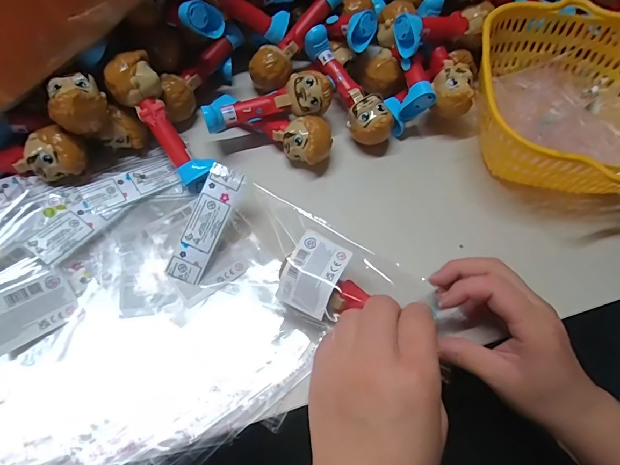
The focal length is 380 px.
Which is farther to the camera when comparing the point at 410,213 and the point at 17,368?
the point at 410,213

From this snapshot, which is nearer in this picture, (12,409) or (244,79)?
(12,409)

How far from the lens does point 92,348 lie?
0.284 metres

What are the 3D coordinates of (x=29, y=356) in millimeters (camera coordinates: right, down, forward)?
(-204, 90, 277)

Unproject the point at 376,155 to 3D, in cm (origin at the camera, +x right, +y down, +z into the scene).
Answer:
(6.8, -7.9, 39.0)

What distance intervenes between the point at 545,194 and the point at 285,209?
261 mm

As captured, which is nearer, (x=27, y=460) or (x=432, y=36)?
(x=27, y=460)

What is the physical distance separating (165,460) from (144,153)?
0.875ft

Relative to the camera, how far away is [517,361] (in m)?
0.258

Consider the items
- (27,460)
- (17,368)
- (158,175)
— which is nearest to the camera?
(27,460)

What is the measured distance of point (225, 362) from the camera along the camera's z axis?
0.291 m

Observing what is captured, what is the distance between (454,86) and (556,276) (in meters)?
0.209

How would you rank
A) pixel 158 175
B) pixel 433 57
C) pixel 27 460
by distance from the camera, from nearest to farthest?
pixel 27 460
pixel 158 175
pixel 433 57

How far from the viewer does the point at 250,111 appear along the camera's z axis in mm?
349

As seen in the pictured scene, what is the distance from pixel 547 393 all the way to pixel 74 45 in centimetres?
41.7

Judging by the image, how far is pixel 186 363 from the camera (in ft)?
0.941

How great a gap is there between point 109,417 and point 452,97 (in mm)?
385

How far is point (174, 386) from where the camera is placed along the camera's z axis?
28.0 centimetres

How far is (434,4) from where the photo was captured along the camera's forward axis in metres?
0.387

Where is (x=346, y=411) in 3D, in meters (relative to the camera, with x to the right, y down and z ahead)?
(0.019, 0.094, 0.199)

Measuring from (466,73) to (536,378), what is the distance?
0.894 ft

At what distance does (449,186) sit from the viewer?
1.221 feet

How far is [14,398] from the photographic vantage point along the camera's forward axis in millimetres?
262
